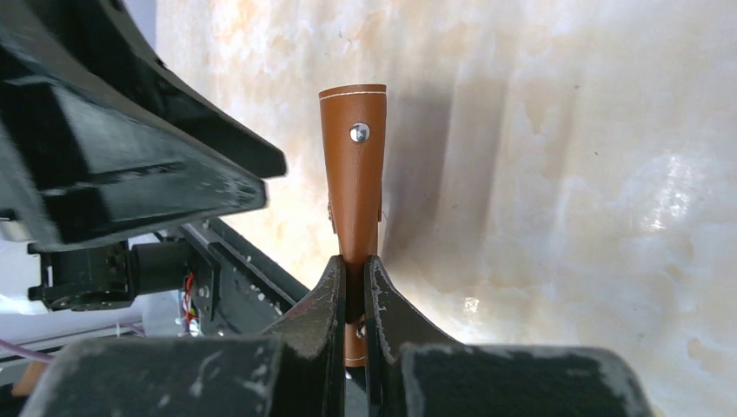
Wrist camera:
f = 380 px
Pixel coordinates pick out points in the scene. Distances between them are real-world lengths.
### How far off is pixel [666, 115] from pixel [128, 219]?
around 7.8 inches

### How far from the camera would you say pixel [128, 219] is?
around 6.0 inches

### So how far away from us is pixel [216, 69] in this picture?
around 15.9 inches

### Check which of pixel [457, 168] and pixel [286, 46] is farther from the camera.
pixel [286, 46]

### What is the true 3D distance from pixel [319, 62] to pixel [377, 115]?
around 6.1 inches

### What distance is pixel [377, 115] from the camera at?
around 5.0 inches

